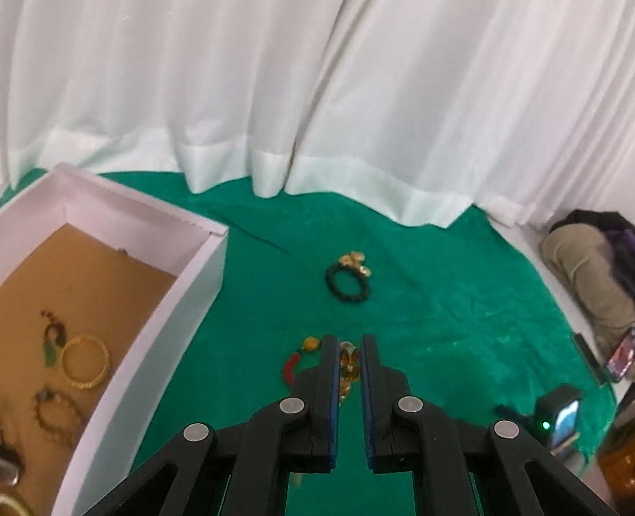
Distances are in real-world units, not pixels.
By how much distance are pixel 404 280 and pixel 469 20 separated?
0.52m

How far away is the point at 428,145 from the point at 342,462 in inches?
22.78

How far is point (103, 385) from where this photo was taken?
10.06 inches

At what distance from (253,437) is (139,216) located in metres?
0.36

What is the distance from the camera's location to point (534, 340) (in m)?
0.50

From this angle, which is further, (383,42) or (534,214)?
(534,214)

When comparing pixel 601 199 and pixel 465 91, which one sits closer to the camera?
pixel 465 91

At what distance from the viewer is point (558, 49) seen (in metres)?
0.47

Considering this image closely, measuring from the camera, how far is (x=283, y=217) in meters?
0.56

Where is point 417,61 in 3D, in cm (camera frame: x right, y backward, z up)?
(18.0, -48.7, 37.8)

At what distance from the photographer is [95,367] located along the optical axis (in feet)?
0.87

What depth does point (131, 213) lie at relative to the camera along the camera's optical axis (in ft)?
1.12

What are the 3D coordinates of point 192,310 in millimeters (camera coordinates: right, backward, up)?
(-132, -307, -54)

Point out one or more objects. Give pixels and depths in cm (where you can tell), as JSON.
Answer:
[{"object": "yellow bead", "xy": [311, 343], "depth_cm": 38.0}, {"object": "green light", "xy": [546, 426], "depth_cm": 22.2}, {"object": "gold bead necklace", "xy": [350, 370]}, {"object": "black bead bracelet", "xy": [347, 283]}, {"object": "white box", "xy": [138, 359], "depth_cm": 20.1}]

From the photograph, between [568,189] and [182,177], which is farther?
[568,189]

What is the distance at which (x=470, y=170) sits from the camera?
0.65m

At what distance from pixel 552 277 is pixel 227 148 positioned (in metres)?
0.94

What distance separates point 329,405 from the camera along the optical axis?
0.07m
